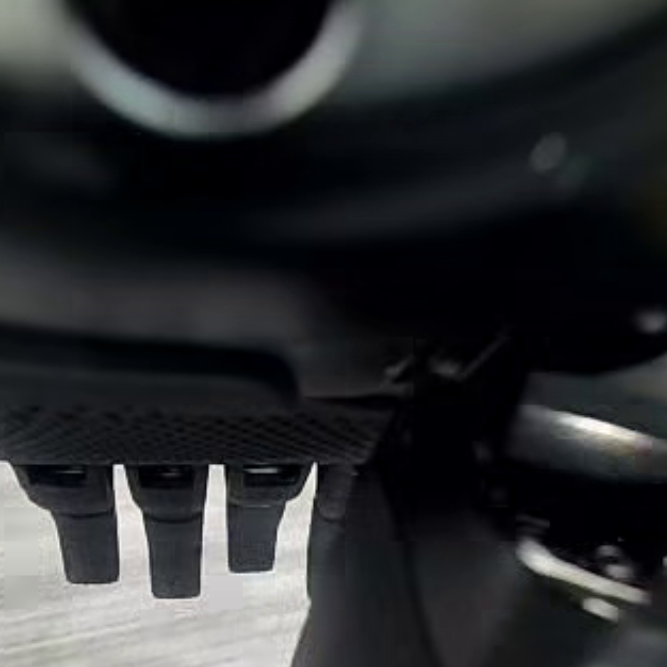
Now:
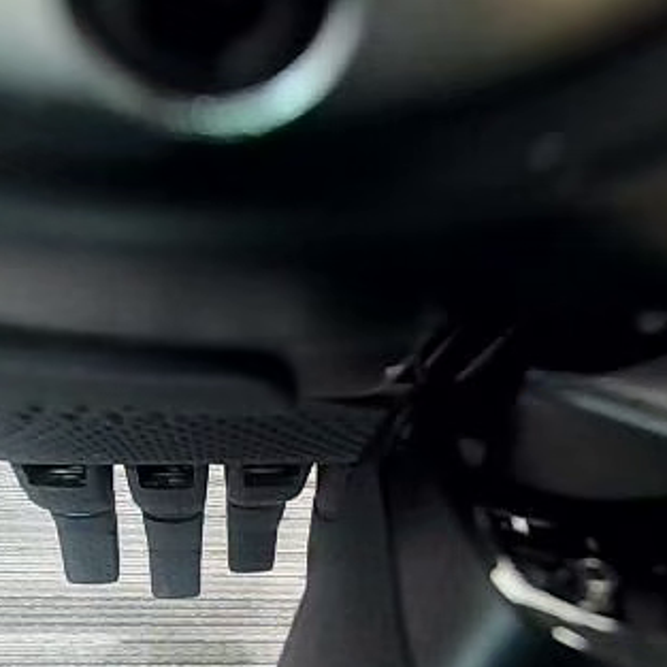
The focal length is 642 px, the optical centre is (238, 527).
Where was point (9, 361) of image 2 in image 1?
on the gripper
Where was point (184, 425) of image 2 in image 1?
on the gripper
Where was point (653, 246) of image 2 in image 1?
on the gripper
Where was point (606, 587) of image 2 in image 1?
on the gripper
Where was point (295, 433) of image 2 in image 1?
on the gripper
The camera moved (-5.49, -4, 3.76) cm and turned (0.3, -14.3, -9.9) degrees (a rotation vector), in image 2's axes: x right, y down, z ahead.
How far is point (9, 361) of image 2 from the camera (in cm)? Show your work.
Same point in image 1: it moves with the camera, so can't triangulate
Depth ≈ 6.0 cm
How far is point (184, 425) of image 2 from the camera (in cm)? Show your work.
Same point in image 1: it moves with the camera, so can't triangulate
Depth ≈ 8.0 cm
